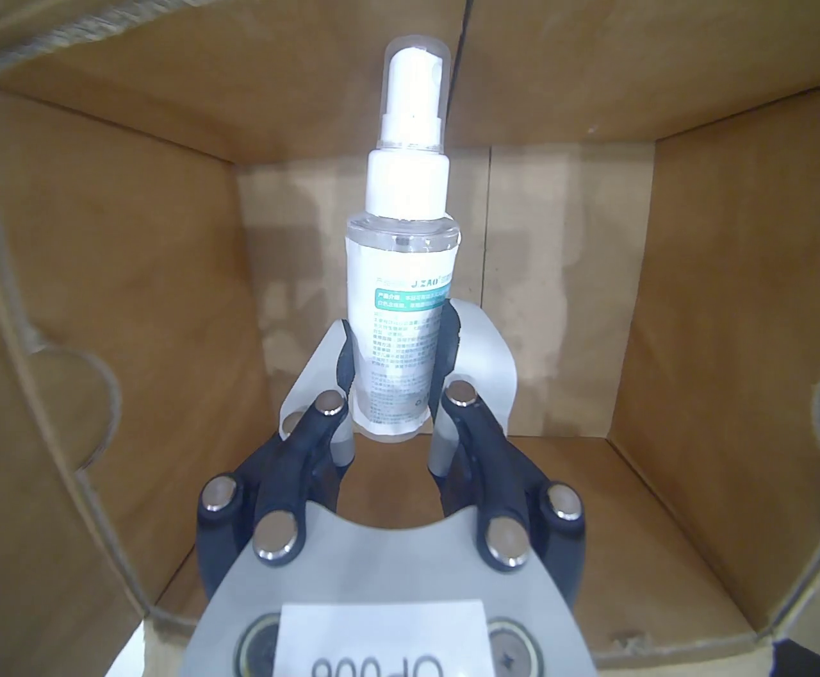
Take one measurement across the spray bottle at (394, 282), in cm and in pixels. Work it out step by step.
True size ≈ 14.5 cm
Edges: (367, 434), (438, 40)
Size in pixels = sqrt((438 - 367)^2 + (434 - 40)^2) = 400 px
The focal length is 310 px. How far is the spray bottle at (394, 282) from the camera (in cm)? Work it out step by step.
Distance = focal length * true size / size in pixels = 310 * 14.5 / 400 = 11.2 cm
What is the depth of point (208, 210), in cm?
18.9
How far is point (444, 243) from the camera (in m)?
0.102
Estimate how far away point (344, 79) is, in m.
0.110
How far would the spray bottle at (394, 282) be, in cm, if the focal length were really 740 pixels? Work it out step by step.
Distance = focal length * true size / size in pixels = 740 * 14.5 / 400 = 26.8 cm
